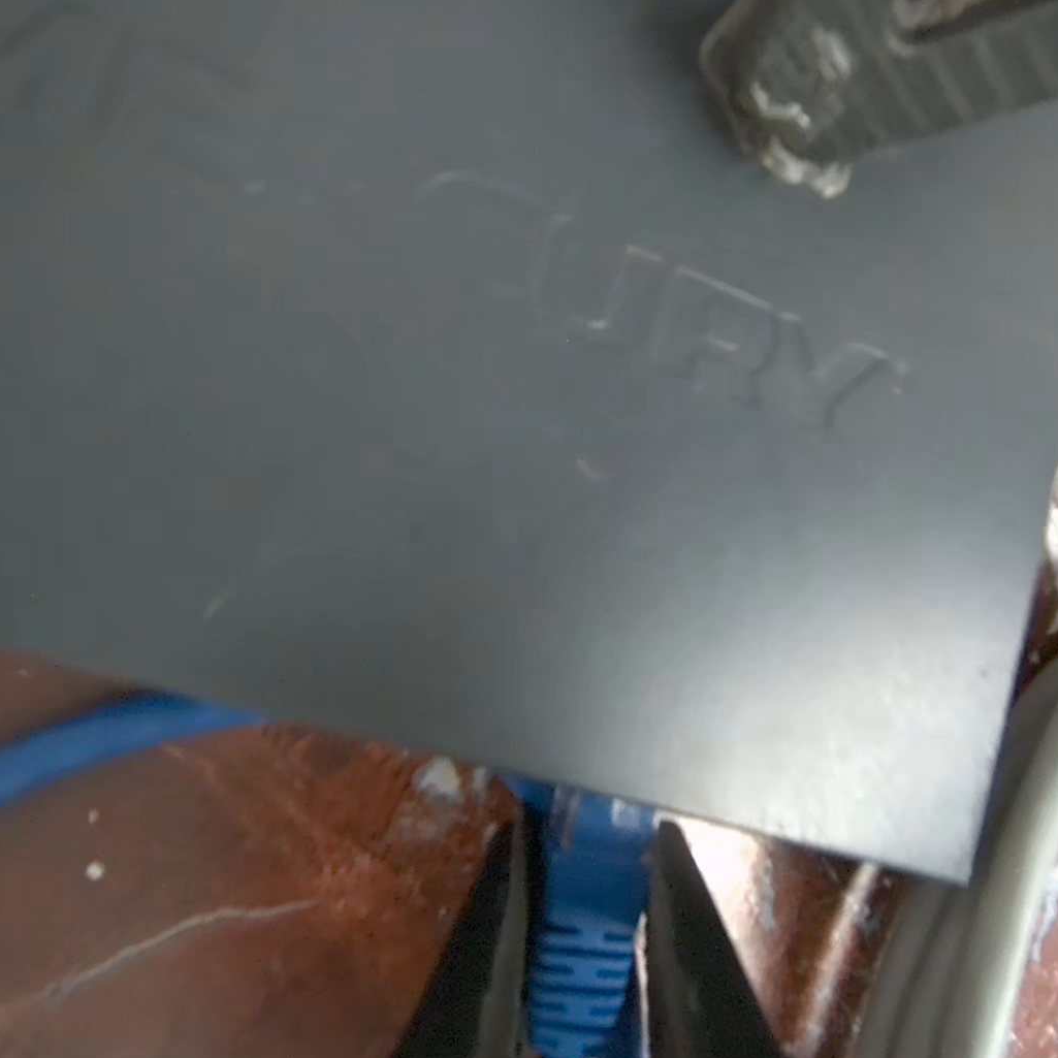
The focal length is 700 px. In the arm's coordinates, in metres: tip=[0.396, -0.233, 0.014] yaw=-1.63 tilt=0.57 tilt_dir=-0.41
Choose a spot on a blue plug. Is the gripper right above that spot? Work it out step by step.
Blue plug: at (582, 931)
Where the gripper would land: (581, 869)
Gap right in the picture ~ -0.002 m
Gap up in the picture ~ -0.001 m
Picture right, in the arm's axes = (cos(yaw), sin(yaw)) = (cos(-1.63), sin(-1.63)) = (-0.059, -0.998)
Picture up, in the arm's axes = (-sin(yaw), cos(yaw)) = (0.998, -0.059)
Move = gap right * picture right + gap up * picture up = -0.002 * (-0.059, -0.998) + (-0.001) * (0.998, -0.059) = (-0.001, 0.002) m
Target = tip + move = (0.396, -0.233) + (-0.001, 0.002) = (0.395, -0.231) m
Distance to move = sqrt((-0.001)**2 + 0.002**2) = 0.002 m
Lined up (within 0.02 m)? 0.002 < 0.02, so yes
